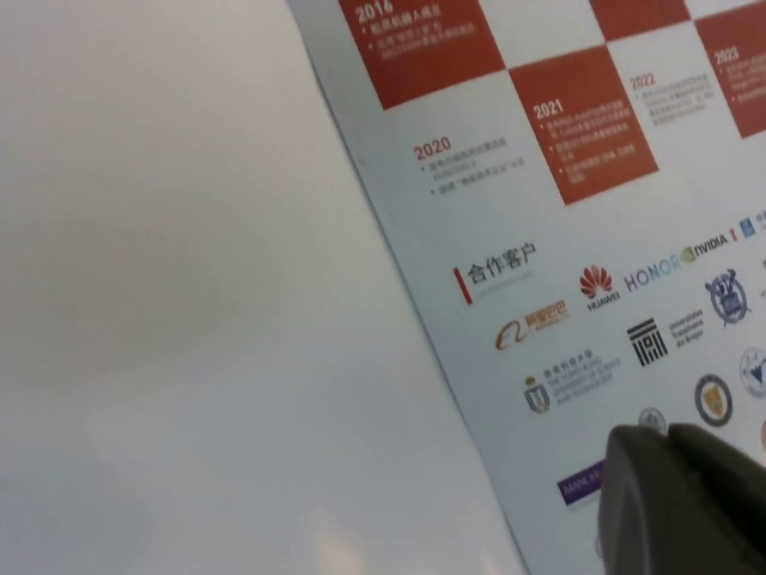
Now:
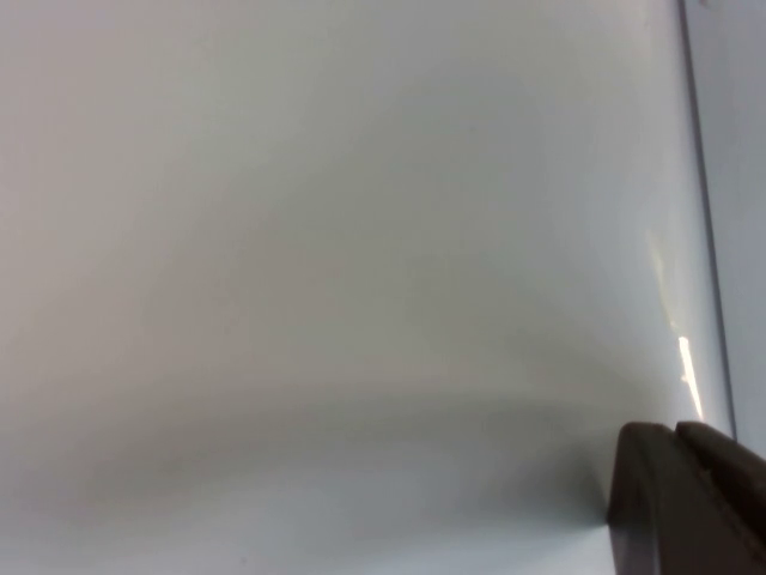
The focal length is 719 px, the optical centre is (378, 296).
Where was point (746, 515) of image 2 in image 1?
on the gripper
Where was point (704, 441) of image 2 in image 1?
on the gripper
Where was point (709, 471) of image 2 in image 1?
on the gripper
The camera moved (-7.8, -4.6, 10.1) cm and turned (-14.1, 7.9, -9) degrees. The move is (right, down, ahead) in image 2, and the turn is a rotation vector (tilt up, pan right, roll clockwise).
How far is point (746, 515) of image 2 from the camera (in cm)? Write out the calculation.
Match in image 1: it moves with the camera, so can't triangulate
Depth by eye ≈ 8.4 cm
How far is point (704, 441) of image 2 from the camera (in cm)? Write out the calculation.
Match in image 1: it moves with the camera, so can't triangulate
Depth by eye ≈ 10.3 cm
